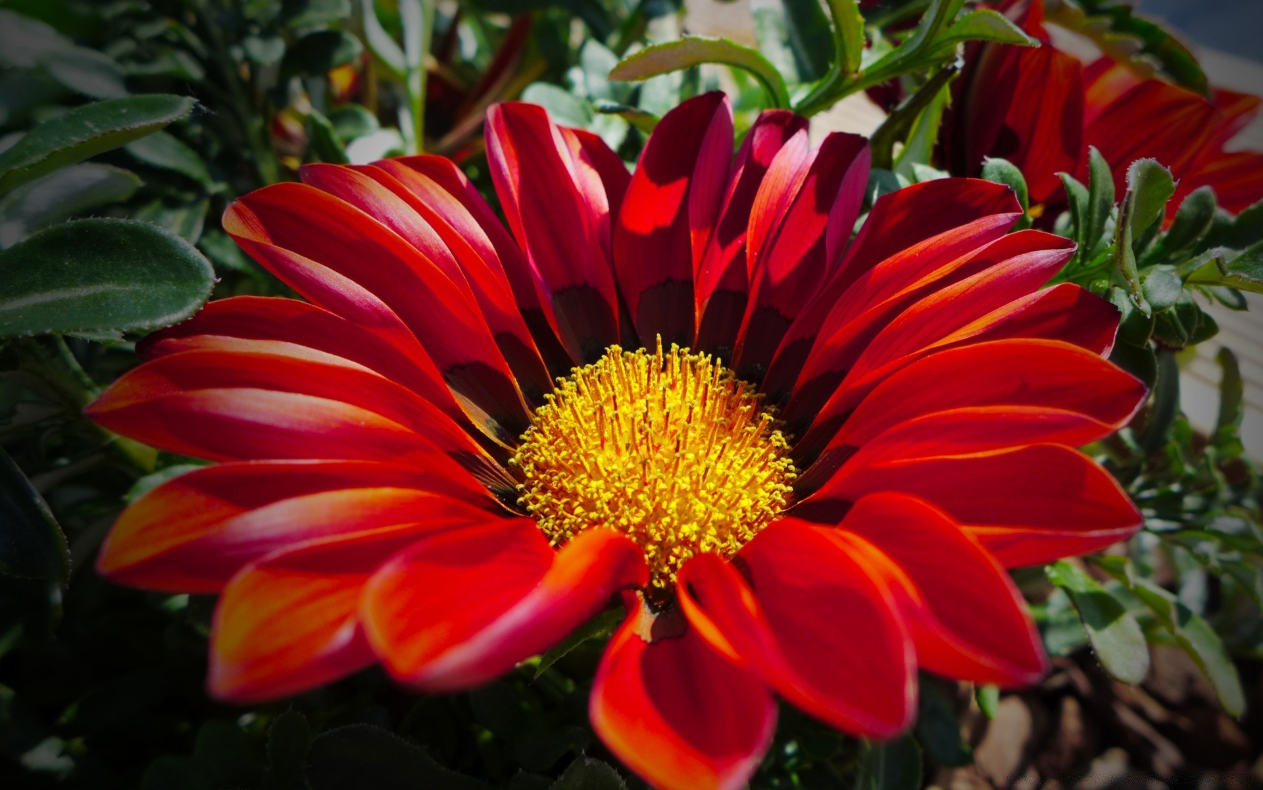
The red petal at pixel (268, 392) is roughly 0.9 cm across.
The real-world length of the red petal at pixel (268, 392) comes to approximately 3.1 cm.
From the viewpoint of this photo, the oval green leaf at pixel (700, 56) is 10.9 cm away.
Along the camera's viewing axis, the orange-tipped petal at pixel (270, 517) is 7.0 cm out.
